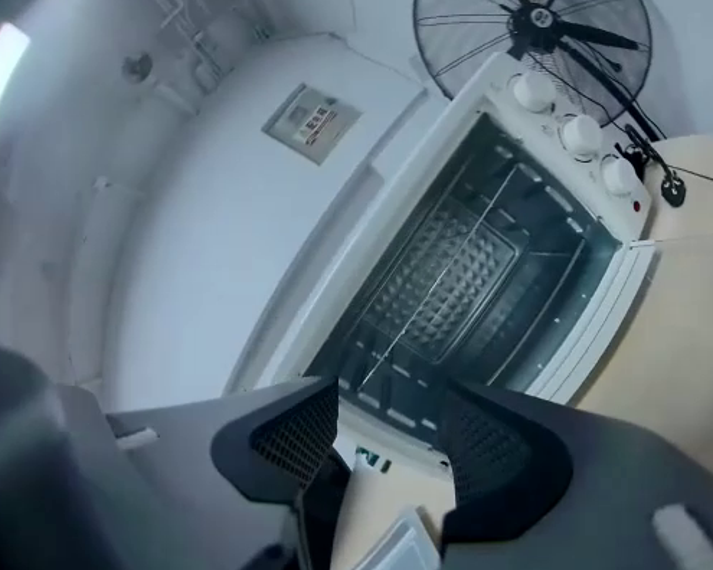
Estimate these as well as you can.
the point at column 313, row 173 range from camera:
121.4 centimeters.
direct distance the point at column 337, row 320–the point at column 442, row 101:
156.9 centimeters.
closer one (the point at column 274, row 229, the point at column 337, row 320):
The point at column 337, row 320.
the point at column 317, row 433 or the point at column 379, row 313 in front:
The point at column 317, row 433.
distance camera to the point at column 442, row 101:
105.0 centimeters.
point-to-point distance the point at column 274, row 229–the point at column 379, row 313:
106.4 centimeters.
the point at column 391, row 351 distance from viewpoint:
38.9 centimeters.
